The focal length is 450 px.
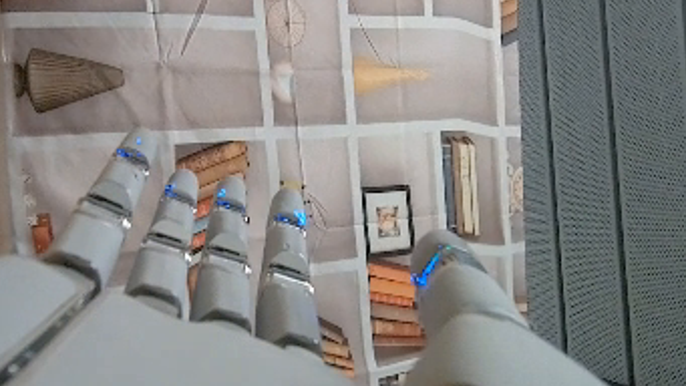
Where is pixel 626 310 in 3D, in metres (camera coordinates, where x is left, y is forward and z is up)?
(-0.795, 1.486, -0.322)

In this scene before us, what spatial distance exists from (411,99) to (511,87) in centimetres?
22.1

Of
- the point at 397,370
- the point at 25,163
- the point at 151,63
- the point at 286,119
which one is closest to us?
the point at 25,163

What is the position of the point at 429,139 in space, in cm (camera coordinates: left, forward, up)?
(-13.6, 81.6, 8.2)

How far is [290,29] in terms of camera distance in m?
0.69

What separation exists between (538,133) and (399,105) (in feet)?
3.48

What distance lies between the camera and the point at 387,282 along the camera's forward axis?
2.533ft

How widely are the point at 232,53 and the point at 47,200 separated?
32.0 centimetres

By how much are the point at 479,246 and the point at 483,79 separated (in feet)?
0.90

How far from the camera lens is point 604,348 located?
1.53 metres

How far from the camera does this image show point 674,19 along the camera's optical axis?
55.78 inches

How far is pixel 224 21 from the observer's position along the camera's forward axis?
0.64m

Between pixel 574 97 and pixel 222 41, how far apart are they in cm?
131.1

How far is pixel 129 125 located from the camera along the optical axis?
570 mm

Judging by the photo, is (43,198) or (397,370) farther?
(397,370)

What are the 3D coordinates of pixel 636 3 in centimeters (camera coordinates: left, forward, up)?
(-79.1, 148.8, 48.5)

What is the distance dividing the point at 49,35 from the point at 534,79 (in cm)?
155.6

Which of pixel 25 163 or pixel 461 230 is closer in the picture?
pixel 25 163

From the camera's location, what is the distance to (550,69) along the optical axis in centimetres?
167.5

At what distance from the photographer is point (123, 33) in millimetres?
571

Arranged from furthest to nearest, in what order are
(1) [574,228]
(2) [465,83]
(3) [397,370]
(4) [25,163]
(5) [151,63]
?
(1) [574,228] → (2) [465,83] → (3) [397,370] → (5) [151,63] → (4) [25,163]

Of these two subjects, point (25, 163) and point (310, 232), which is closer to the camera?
point (25, 163)

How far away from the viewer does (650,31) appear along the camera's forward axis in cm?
145.9
